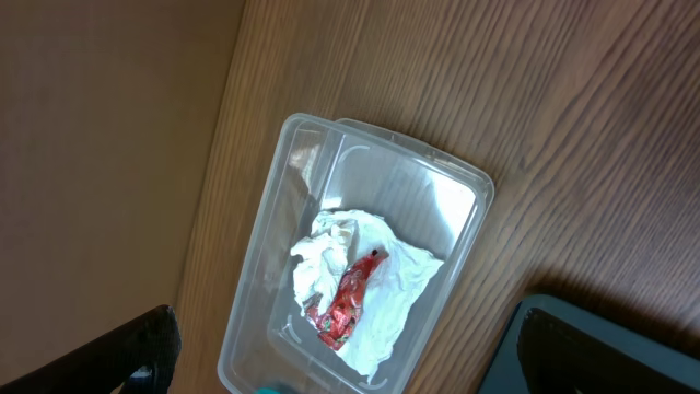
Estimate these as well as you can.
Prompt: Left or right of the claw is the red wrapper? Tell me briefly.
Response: That's left.

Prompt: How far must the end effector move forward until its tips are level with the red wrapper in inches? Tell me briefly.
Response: The red wrapper is 9.5in ahead.

